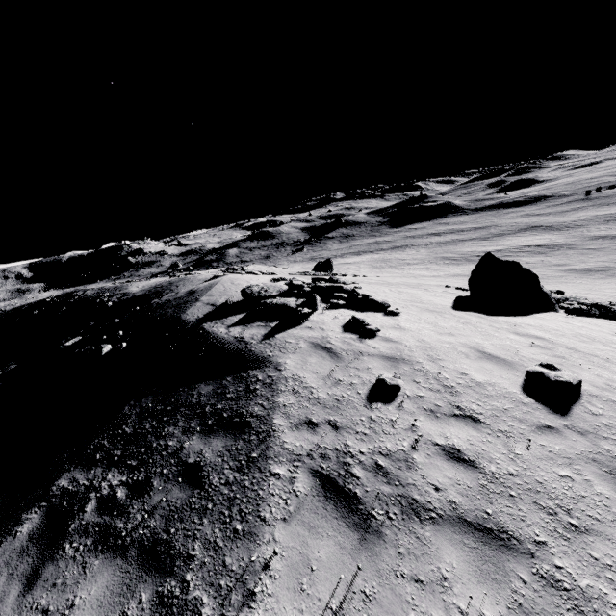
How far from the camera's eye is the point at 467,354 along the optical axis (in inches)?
312

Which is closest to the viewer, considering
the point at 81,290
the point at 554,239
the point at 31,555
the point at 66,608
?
the point at 66,608

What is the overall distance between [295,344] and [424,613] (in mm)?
5747

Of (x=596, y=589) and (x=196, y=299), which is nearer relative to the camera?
(x=596, y=589)

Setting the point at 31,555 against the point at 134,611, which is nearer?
the point at 134,611

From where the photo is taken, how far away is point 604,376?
7.14 meters

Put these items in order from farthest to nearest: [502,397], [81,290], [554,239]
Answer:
1. [554,239]
2. [81,290]
3. [502,397]

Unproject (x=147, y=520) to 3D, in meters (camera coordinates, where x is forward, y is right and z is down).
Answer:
(4.33, -2.25, 2.98)

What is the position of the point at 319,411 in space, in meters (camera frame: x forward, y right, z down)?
(5.70, 0.20, 1.92)

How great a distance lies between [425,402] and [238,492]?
3742mm

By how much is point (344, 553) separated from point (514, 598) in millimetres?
1740

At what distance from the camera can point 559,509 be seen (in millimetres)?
3990

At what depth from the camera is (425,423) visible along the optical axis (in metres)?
5.43

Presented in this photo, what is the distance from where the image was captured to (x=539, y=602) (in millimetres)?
3109

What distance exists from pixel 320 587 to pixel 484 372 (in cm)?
574

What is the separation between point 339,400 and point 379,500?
2058 mm

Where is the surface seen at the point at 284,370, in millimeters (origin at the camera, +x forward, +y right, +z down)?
(6961, -533, 1403)

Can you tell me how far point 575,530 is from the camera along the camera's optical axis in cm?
374

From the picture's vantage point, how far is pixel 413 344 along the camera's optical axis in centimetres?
842

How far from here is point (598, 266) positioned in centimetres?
3431

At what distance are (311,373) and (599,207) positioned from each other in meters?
102

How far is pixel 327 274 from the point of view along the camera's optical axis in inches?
1199

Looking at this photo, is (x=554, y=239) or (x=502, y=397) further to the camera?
(x=554, y=239)
